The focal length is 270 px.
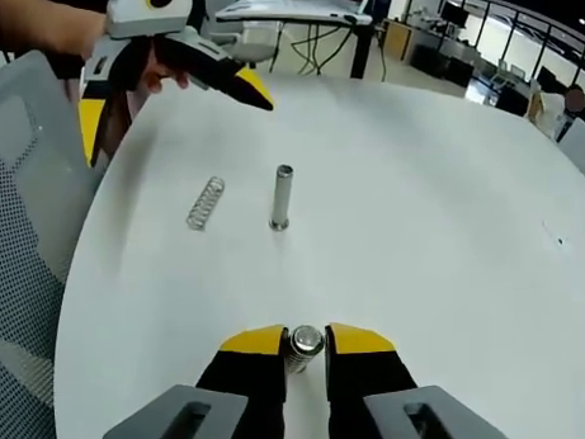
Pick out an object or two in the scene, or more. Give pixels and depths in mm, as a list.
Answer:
- loose spring [206,203]: 228 mm

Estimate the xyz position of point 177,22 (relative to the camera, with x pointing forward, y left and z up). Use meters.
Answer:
(0.172, 0.102, 0.170)

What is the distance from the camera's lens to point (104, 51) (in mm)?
141

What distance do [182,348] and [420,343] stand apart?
0.534ft

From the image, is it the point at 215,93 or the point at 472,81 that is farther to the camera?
the point at 472,81

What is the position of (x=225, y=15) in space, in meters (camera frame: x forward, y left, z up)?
(0.337, 0.112, 0.330)

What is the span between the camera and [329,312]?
177 millimetres

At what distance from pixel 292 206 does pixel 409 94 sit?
0.474m

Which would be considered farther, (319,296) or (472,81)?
(472,81)

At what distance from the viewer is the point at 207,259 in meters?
0.195

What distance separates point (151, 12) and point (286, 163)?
0.206 metres

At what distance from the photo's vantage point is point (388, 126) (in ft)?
1.271

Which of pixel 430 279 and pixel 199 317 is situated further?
pixel 430 279

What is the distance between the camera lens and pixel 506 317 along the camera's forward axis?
17.6 cm

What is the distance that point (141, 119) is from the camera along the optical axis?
33.3cm

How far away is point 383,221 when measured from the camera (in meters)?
0.242

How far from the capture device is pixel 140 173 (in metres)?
0.254

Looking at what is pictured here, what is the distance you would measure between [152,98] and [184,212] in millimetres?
298
